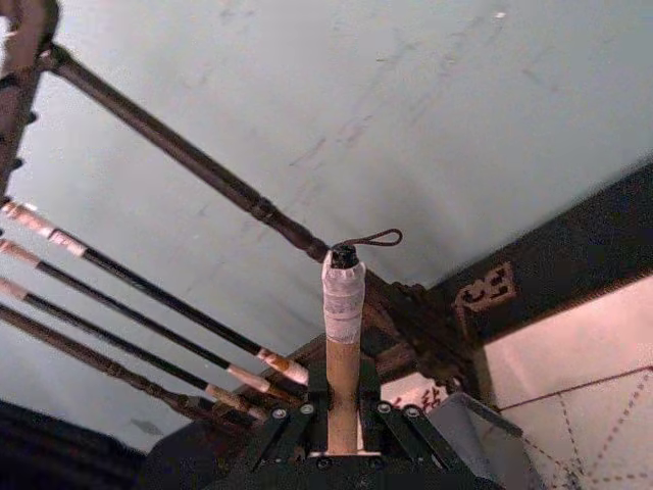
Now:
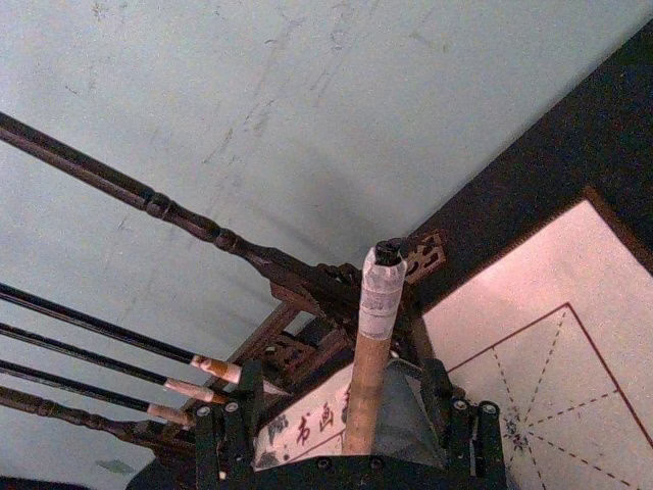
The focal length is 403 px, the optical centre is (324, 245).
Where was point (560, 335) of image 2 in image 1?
[638, 397]
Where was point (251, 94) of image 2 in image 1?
[351, 107]
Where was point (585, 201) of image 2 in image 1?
out of view
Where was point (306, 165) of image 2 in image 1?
[389, 181]
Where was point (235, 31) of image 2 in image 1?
[348, 47]
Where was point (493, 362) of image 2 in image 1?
[558, 409]
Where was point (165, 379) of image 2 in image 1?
[228, 364]
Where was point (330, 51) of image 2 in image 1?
[437, 76]
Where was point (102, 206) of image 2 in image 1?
[188, 191]
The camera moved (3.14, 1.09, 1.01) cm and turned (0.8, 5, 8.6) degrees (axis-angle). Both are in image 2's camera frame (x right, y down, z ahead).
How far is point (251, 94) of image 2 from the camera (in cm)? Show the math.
Same point in image 1: (351, 107)
Lens distortion: small
With the camera's turn undone = (351, 107) rotated by (-0.8, -5, -8.6) degrees = (295, 113)
Parallax in x = 295 − 251 = 44 px
Pixels from centre = 295 − 324 = -29 px
Depth = (focal length × move right − pixels from centre × move ahead) / parallax = (403 × 3.14 − (-29) × 1.01) / 44 = (1265.42 − (-29.29)) / 44 = 1294.71 / 44 = 29.4 cm
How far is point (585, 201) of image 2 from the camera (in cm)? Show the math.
Same point in image 1: out of view, so can't triangulate
Depth by eye ≈ 23.1 cm
